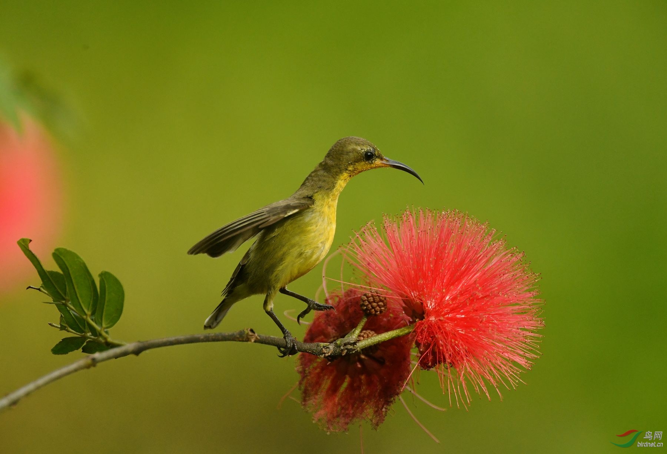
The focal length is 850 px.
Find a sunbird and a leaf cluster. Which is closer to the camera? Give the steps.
Sunbird: at (291, 233), depth ~ 32.5 cm
Leaf cluster: at (79, 301), depth ~ 25.5 cm
Comparison: 25.5 < 32.5
Closer: leaf cluster
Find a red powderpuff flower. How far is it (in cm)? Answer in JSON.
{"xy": [457, 295], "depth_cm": 30.1}
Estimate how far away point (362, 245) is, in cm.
31.0
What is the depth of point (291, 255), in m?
0.322
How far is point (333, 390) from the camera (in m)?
0.305
